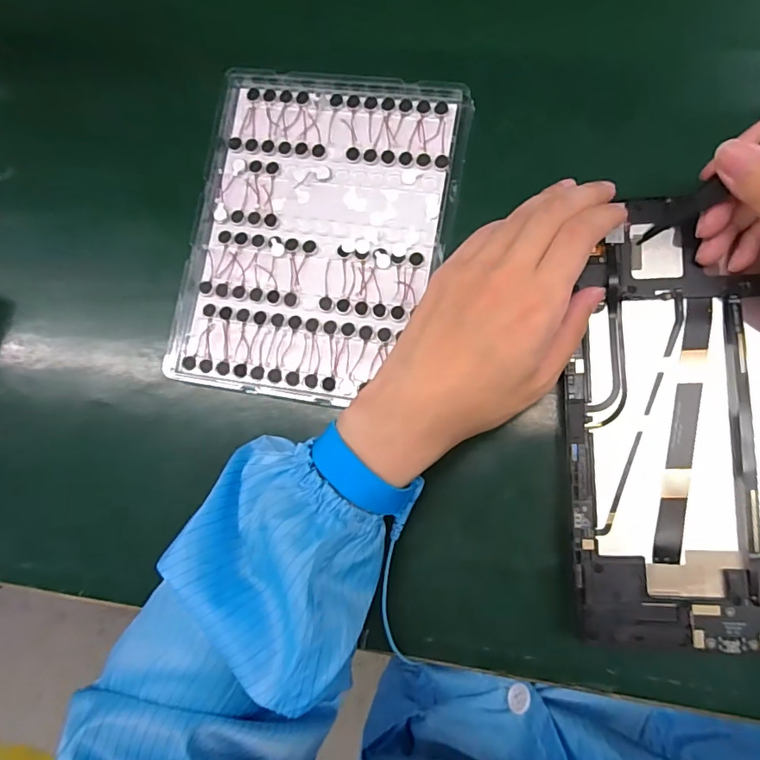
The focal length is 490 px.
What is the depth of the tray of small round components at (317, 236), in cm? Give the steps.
Opposite edges: (355, 77), (283, 398)
True size: about 21.4 cm
Apparent size = sqrt((355 - 283)^2 + (398 - 77)^2) = 329 px
Depth = focal length * true size / apparent size = 490 * 21.4 / 329 = 31.9 cm
